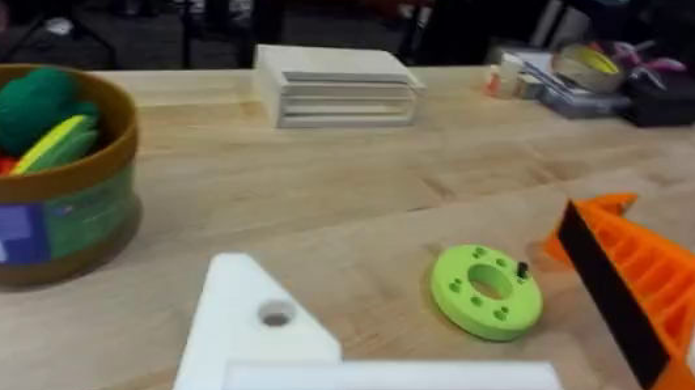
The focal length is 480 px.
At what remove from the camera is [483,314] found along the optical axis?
1.159ft

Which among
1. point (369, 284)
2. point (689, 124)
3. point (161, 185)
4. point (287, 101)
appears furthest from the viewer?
point (689, 124)

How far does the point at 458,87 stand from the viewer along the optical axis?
747mm

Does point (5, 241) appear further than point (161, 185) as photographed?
No

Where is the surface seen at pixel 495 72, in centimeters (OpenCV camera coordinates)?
(22.8, -18.9, 74.1)

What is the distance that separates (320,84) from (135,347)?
34.8cm

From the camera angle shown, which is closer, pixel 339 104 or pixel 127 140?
pixel 127 140

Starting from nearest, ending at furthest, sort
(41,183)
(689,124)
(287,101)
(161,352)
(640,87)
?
(41,183)
(161,352)
(287,101)
(640,87)
(689,124)

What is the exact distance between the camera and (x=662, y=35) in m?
1.533

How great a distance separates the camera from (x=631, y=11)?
5.154 feet

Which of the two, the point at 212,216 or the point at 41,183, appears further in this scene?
the point at 212,216

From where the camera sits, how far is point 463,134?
0.623 m

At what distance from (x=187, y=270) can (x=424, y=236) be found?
0.211 metres

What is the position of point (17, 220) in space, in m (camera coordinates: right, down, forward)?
(-0.190, 0.015, 0.271)

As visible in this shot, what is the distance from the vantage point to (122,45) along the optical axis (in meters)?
2.593

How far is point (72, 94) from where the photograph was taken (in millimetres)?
337

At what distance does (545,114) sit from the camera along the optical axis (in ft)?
2.400

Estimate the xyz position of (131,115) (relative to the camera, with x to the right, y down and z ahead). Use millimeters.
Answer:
(-148, -54, 326)

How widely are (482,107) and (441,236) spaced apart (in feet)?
1.065

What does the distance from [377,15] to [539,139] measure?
132.01 inches

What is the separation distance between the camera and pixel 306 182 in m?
0.470

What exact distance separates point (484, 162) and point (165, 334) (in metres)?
0.410

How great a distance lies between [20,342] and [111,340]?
0.051 metres
